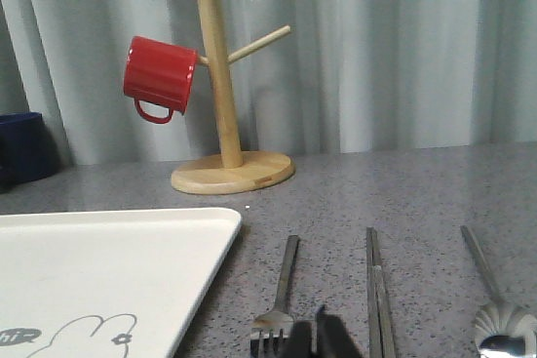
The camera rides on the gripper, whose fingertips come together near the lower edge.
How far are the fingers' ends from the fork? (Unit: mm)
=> approximately 156 millimeters
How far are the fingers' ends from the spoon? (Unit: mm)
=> approximately 173 millimeters
